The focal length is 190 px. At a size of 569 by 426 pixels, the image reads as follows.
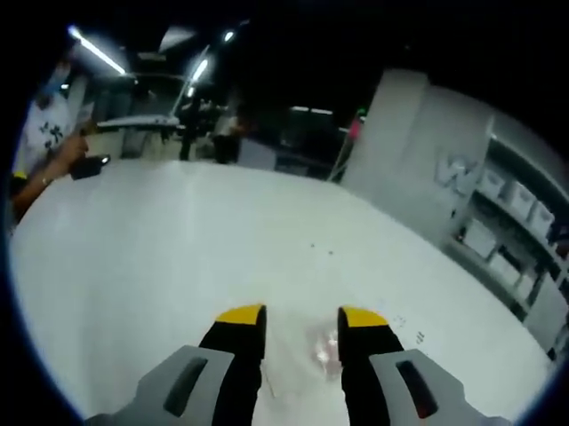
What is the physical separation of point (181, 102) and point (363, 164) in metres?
2.303

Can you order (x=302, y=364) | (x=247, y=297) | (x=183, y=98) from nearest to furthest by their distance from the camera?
1. (x=302, y=364)
2. (x=247, y=297)
3. (x=183, y=98)

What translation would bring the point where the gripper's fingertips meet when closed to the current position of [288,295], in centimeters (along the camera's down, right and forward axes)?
(2.9, -2.0, 7.1)

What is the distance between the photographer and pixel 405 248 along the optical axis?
46.7 cm

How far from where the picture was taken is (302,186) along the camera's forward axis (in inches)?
26.27

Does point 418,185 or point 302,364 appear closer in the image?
point 302,364

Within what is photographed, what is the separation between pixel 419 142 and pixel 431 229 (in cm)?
108.6

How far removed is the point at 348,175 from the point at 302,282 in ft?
8.045

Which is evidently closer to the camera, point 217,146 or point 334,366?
point 334,366

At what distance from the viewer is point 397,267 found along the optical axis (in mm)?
343

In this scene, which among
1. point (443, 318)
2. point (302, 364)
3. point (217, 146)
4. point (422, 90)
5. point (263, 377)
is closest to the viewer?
point (263, 377)

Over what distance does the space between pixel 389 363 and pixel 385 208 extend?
2.404m

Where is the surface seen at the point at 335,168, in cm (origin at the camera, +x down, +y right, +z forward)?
(-70.9, 54.0, 247.3)

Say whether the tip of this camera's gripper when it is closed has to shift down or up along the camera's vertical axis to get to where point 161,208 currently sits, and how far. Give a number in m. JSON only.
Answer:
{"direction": "up", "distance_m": 0.075}

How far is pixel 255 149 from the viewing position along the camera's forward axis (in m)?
2.218

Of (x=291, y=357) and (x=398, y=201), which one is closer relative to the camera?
(x=291, y=357)

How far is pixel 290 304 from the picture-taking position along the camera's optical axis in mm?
187

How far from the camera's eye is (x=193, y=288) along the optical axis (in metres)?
0.158

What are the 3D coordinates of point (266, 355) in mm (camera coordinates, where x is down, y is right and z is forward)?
(112, -24, 125)

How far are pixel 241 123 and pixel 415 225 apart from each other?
3041mm

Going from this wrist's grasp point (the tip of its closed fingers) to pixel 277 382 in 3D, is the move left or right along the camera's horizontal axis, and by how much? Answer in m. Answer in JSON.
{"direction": "left", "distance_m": 0.025}

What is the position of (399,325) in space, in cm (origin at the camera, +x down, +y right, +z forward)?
(13.9, 13.7, 19.4)

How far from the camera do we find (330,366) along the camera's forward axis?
0.128 metres

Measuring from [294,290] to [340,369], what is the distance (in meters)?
0.105

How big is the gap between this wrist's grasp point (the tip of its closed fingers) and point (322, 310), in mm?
81

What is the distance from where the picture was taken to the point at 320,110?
9.696 ft

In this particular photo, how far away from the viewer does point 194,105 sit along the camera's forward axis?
1.582 feet
